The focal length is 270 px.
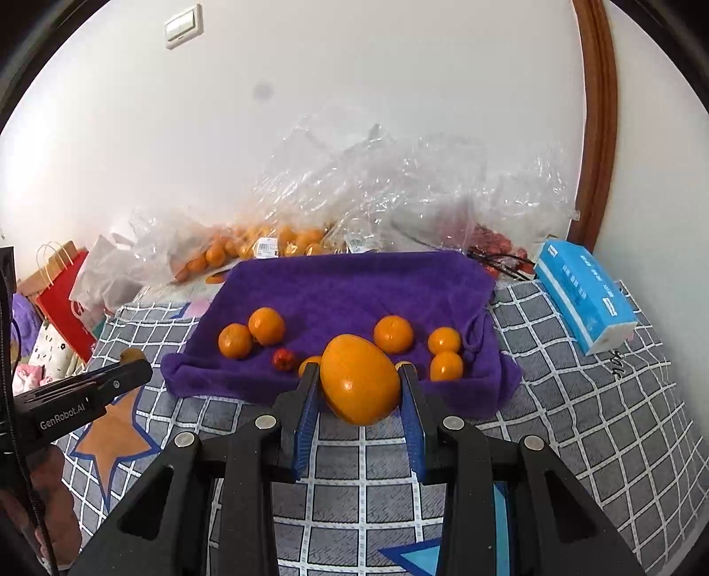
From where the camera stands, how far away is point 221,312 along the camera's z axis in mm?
327

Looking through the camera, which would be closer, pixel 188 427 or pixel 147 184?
pixel 188 427

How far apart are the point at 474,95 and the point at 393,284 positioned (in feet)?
1.205

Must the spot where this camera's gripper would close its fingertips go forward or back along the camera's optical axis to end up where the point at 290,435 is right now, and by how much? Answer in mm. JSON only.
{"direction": "back", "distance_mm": 57}

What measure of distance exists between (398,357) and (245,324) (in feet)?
0.649

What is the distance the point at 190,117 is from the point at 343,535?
2.154 feet

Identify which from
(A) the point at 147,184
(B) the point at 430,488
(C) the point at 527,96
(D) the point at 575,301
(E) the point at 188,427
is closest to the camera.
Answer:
(B) the point at 430,488

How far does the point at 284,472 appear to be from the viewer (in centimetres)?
6.4

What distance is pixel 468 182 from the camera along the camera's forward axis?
0.291m

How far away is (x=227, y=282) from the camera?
0.358m

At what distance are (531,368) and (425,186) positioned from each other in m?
0.251

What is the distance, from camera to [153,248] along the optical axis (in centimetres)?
33.5

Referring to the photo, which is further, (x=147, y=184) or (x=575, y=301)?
(x=147, y=184)

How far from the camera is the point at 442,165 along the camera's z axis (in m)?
0.264

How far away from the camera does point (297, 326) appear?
325 millimetres

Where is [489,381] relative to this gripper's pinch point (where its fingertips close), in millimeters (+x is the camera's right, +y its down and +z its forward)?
(110, 31, 78)

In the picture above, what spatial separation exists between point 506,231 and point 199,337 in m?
0.477

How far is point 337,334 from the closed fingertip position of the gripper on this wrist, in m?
0.183

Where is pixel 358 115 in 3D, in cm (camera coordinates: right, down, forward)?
(-0.2, -31.5, 38.4)

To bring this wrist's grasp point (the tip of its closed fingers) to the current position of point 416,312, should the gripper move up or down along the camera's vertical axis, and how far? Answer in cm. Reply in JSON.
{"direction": "up", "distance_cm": 2.4}

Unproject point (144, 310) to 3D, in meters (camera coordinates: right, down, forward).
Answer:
(-0.385, 0.015, 0.378)

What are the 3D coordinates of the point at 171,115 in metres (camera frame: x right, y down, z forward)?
(-0.376, -0.373, 0.352)

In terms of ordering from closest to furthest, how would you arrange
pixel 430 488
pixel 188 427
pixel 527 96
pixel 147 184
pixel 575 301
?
pixel 430 488 < pixel 188 427 < pixel 575 301 < pixel 527 96 < pixel 147 184

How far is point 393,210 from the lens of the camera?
358mm

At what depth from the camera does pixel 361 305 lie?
1.117ft

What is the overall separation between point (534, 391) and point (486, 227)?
292mm

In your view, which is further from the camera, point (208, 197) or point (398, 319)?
point (208, 197)
